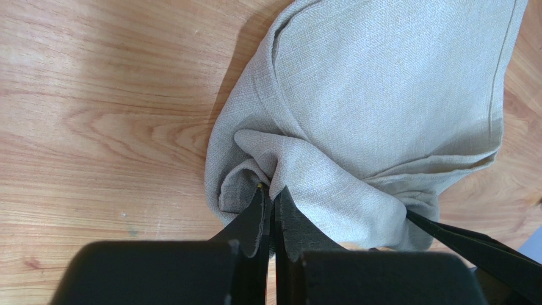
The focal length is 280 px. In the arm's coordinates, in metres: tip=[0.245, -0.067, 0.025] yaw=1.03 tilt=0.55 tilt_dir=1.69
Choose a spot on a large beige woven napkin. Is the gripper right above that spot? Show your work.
Large beige woven napkin: at (360, 120)
Going straight down, the gripper lands at: (258, 170)
Error right in the picture ~ 0.072 m
Error up in the picture ~ 0.021 m
Picture right, in the arm's axes = (cos(yaw), sin(yaw)) = (cos(1.03), sin(1.03)) = (0.515, 0.857)
Picture up, in the arm's axes = (-sin(yaw), cos(yaw)) = (-0.857, 0.515)
Move = error right * picture right + error up * picture up = 0.072 * (0.515, 0.857) + 0.021 * (-0.857, 0.515) = (0.019, 0.073) m
New position = tip + move = (0.245, -0.067) + (0.019, 0.073) = (0.264, 0.006) m
Distance to move = sqrt(0.019**2 + 0.073**2) = 0.075 m
Lined up (within 0.02 m)? 0.075 >= 0.02, so no
